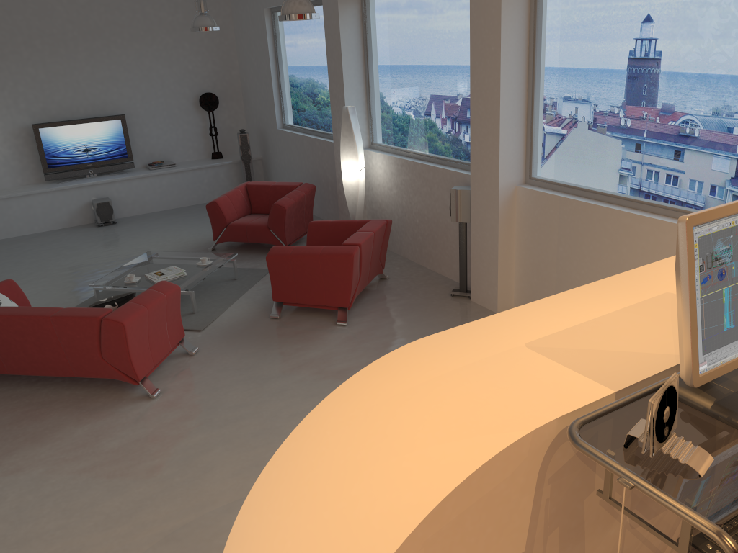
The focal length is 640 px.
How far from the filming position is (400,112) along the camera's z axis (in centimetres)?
731

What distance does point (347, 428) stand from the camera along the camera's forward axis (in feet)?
5.14

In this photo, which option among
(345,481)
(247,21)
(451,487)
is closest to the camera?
(451,487)

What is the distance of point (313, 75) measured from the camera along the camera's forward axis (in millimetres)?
9029

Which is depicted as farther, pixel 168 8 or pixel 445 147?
pixel 168 8

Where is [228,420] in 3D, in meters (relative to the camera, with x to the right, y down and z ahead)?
(-1.01, 1.04, 4.62)

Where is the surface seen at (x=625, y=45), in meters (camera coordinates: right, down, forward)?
(1.84, -1.65, 4.58)

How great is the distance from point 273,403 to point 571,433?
369 centimetres

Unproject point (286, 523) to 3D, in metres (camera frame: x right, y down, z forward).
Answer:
(-0.19, 0.58, 1.50)

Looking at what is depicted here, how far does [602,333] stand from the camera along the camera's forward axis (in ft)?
5.78

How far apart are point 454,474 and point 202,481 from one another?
3061 millimetres

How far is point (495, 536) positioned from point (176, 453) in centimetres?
333

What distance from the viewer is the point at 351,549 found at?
1.33 meters

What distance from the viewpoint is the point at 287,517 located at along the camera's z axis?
1.51 m

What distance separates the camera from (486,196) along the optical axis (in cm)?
580

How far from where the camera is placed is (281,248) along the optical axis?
6109mm

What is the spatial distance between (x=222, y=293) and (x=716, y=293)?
6.10 meters

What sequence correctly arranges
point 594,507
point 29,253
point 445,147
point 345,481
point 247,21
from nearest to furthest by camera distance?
point 345,481, point 594,507, point 445,147, point 29,253, point 247,21

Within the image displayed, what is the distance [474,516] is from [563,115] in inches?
177

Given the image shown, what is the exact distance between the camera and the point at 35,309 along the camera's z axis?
4868 mm

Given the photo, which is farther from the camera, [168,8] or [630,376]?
[168,8]

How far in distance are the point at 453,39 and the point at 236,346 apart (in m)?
3.58
